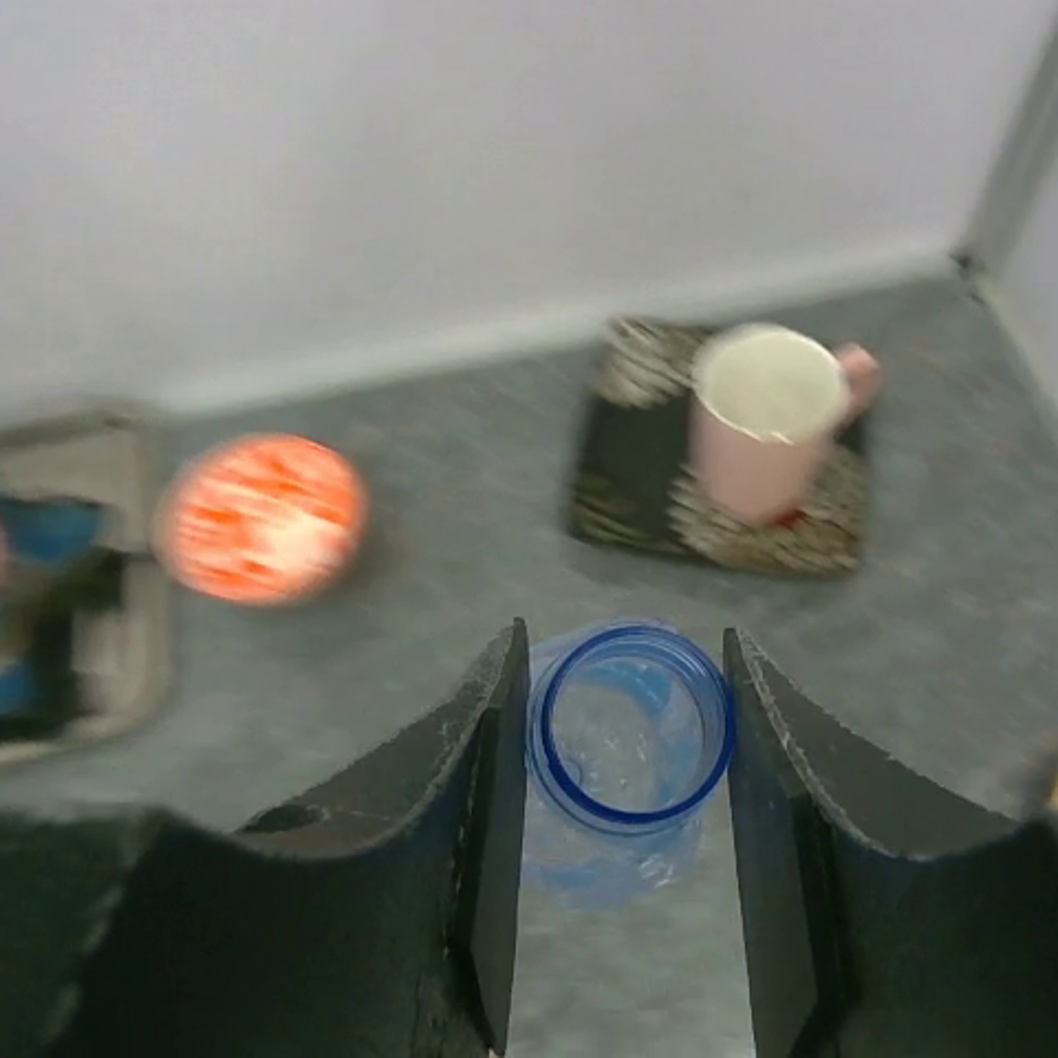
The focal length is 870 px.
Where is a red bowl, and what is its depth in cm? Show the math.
Pixel: (265, 514)
Opposite edges: (164, 520), (366, 520)
Size in the image = 366 - 164 = 202 px
Real size ≈ 12.4 cm
Distance = focal length × real size / size in the image = 870 × 12.4 / 202 = 53.4 cm
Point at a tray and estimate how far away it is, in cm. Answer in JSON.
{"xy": [135, 580], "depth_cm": 56.2}
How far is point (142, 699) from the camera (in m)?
0.519
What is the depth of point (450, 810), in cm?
8.0
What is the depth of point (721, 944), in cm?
45.9
